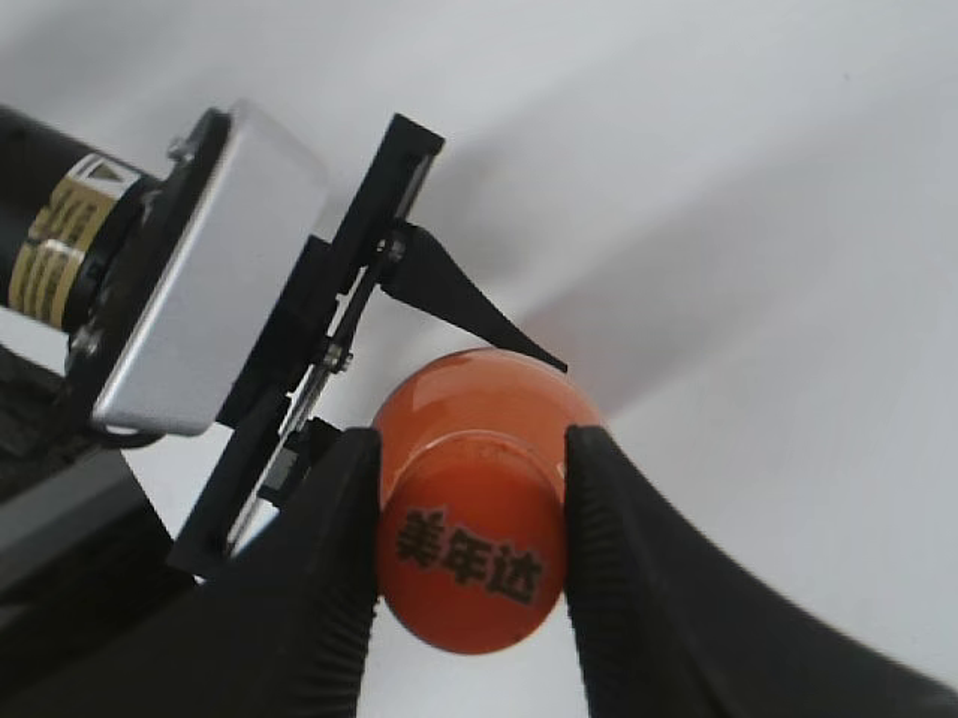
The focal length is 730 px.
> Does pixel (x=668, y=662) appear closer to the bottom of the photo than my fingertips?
Yes.
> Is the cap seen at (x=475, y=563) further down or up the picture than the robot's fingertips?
Down.
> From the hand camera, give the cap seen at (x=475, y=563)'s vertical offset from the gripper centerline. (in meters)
Down: 0.004 m.
